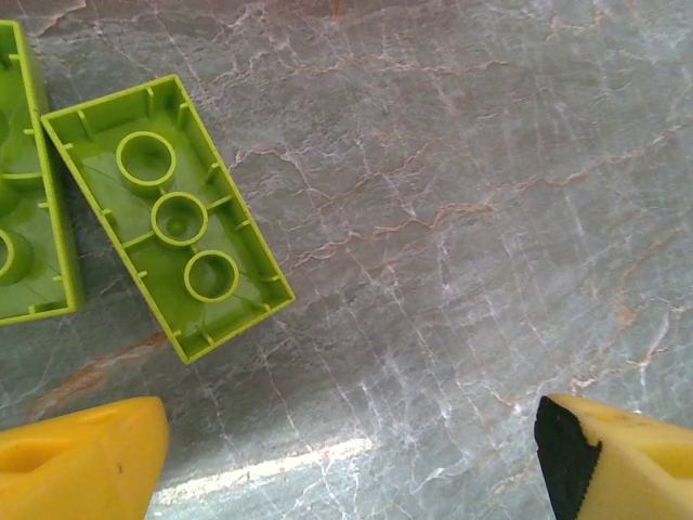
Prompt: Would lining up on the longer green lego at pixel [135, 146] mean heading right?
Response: No

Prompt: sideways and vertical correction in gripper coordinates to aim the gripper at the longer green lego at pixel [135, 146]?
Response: Left 2.0 inches and up 2.0 inches

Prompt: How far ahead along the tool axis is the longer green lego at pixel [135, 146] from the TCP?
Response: ~1.4 inches

